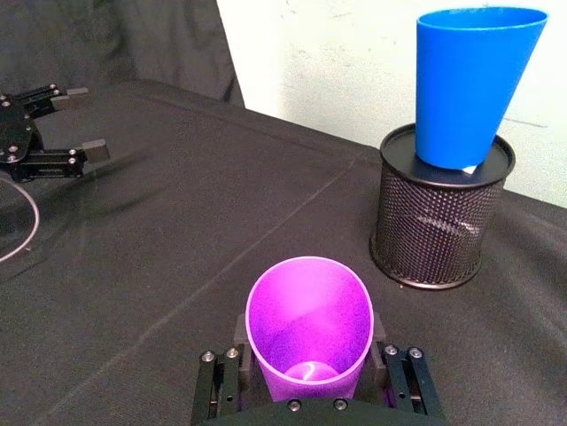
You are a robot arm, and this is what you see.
| nearest pick (the point at <126, 118>, the point at <477, 116>) | The point at <477, 116> |
| the point at <72, 320> camera distance | 27.6 centimetres |
| farther object (the point at <29, 28> | the point at <515, 321>) | The point at <29, 28> |
| the point at <446, 319> camera distance | 24.4 centimetres |
| the point at <435, 300> z distance from camera | 25.8 centimetres |
